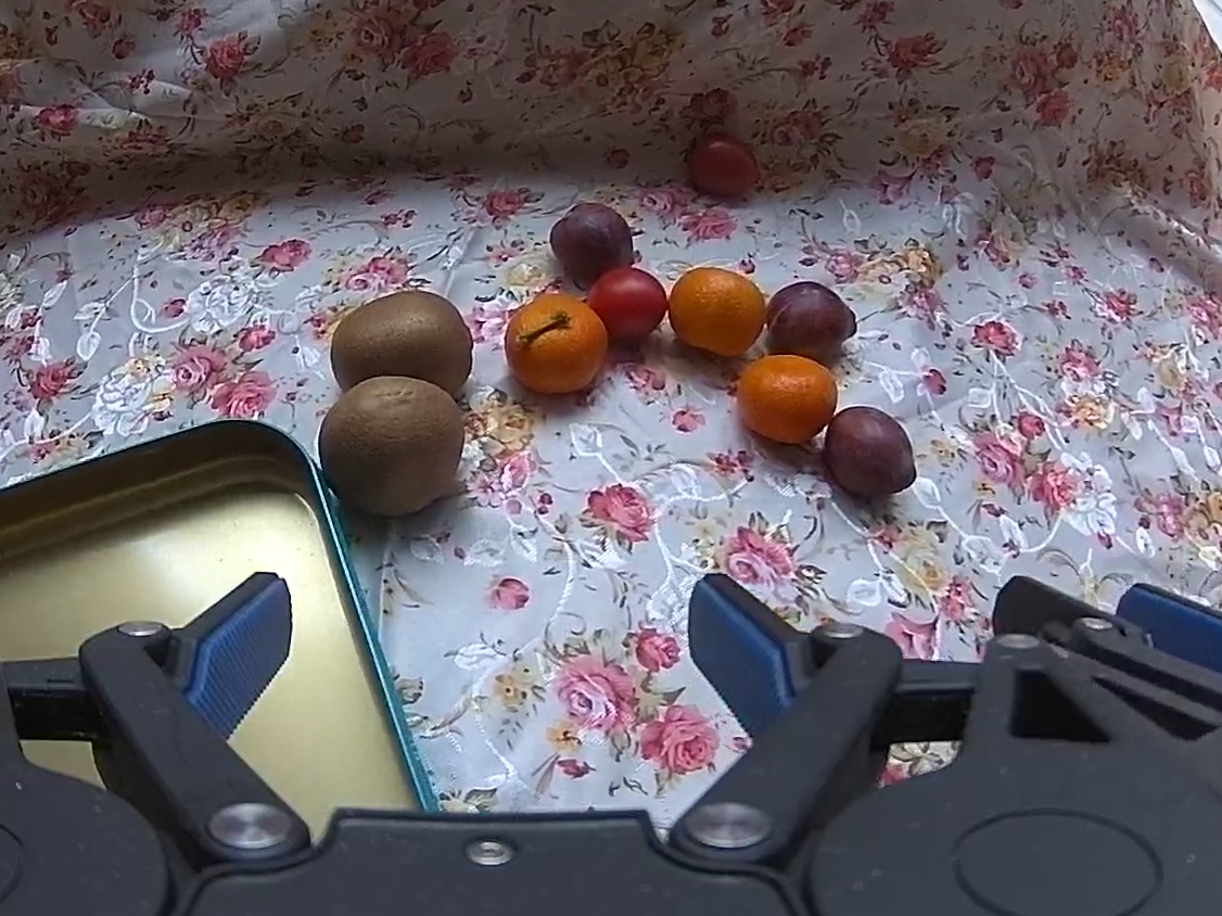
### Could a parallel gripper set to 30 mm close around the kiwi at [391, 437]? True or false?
False

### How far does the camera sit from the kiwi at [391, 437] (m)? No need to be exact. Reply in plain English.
The kiwi at [391, 437] sits 0.29 m from the camera.

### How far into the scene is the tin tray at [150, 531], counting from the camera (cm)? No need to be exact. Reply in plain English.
The distance from the camera to the tin tray at [150, 531] is 31 cm.

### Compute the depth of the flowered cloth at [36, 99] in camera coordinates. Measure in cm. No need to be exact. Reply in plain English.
The distance from the camera to the flowered cloth at [36, 99] is 39 cm.

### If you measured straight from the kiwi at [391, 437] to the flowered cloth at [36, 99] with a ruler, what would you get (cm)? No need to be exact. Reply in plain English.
The estimated distance from the flowered cloth at [36, 99] to the kiwi at [391, 437] is 31 cm.

